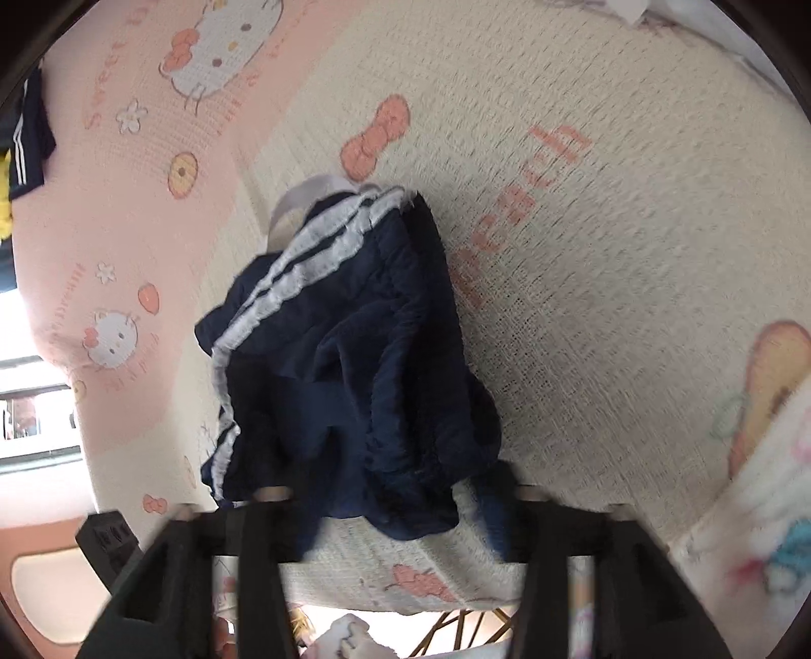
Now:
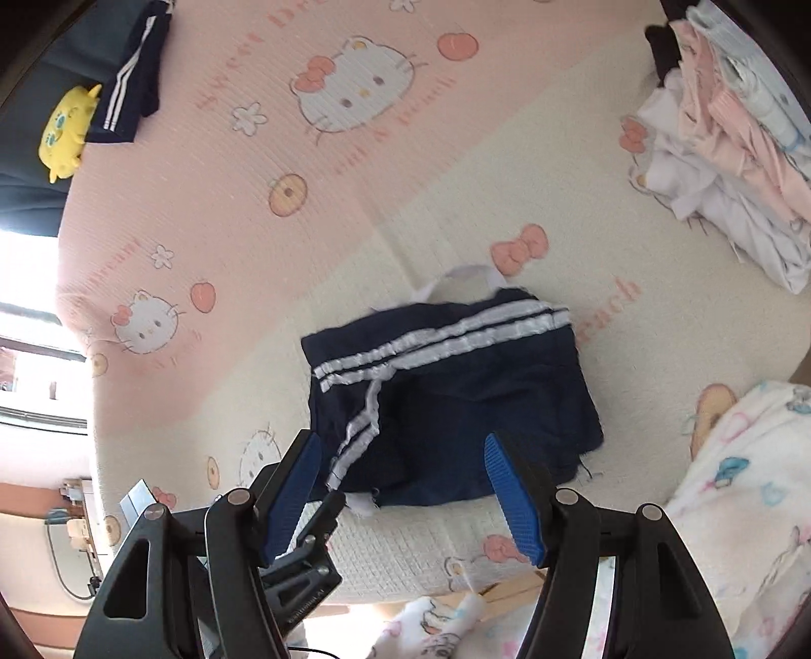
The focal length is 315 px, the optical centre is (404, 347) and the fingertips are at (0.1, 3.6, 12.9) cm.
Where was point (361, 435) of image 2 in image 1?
[227, 435]
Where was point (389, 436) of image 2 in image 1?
[259, 434]
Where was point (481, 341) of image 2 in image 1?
[289, 288]
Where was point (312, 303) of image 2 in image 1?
[209, 280]
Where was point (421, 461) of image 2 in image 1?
[297, 462]
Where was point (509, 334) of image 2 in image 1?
[328, 264]
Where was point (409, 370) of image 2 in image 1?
[238, 350]
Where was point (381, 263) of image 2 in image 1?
[245, 217]
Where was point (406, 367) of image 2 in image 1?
[232, 347]
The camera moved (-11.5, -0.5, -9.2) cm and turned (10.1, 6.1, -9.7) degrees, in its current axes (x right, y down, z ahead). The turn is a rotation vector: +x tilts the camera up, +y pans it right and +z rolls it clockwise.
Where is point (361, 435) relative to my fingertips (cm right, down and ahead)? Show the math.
Match in image 1: (227, 435)
Lens distortion: too large to triangulate
Depth by eye: about 24.1 cm
Right of the camera: about -3.4 cm
Down from the camera: about 6.9 cm
From the fingertips = (right, down, depth) - fingertips = (-3.4, 6.9, 24.1) - (0.1, 3.6, 12.9) = (-3.5, 3.3, 11.2) cm
If I closed now, would that point be between the fingertips? no
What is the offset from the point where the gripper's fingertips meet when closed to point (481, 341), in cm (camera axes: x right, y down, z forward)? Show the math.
Match in image 1: (289, 288)
Lens distortion: small
Corrected for the turn = (289, 288) rotated by (-10.1, -6.1, 9.7) degrees = (260, 321)
Disparity in x = 260 - 481 = -221 px
Pixels from centre = 260 - 404 = -144 px
Depth = (focal length * move right - pixels from centre * move ahead) / disparity = (315 * (-11.5) - (-144) * (-9.2)) / (-221) = (-3622.5 - 1324.8) / (-221) = -4947.3 / (-221) = 22.4 cm
Right of the camera = (x - centre x) * depth / focal length = (481 - 404) * 22.4 / 315 = 5.5 cm
Down from the camera = (y - centre y) * depth / focal length = (341 - 347) * 22.4 / 315 = -0.4 cm
From the fingertips = (right, down, depth) - fingertips = (5.5, -0.4, 22.4) - (0.1, 3.6, 12.9) = (5.4, -4.0, 9.5) cm
If I closed now, would that point be between the fingertips? no
